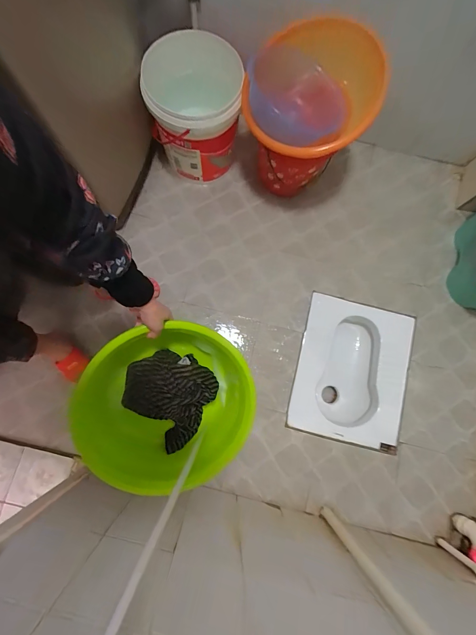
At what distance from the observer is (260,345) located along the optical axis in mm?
1107

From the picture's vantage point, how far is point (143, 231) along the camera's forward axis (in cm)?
116.1

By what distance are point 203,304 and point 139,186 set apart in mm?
538

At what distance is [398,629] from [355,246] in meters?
1.114

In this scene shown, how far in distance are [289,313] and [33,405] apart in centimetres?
99.7

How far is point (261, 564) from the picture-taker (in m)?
0.664

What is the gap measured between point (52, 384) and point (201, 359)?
689mm

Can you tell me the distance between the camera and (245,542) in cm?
72.1

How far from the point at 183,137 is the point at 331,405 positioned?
117.8cm

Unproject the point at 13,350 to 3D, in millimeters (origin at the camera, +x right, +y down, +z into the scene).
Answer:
(-618, 91, 799)

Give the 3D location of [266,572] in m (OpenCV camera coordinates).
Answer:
(0.062, 0.562, 0.641)

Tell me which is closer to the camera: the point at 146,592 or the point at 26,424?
the point at 146,592

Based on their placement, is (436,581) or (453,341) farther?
(453,341)

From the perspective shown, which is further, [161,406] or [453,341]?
[453,341]

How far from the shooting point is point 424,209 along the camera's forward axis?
1.288 meters

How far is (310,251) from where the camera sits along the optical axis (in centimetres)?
117.9

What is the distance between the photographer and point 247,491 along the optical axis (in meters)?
1.003

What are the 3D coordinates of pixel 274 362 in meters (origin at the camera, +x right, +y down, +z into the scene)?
(0.138, 0.170, 1.095)

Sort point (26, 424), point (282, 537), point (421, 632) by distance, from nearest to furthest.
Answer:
point (421, 632) → point (282, 537) → point (26, 424)

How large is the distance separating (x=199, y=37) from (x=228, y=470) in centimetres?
143.2

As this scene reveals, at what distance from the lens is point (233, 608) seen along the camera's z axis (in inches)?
20.74

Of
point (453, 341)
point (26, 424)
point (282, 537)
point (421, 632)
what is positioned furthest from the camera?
point (453, 341)

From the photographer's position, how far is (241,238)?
1.192m
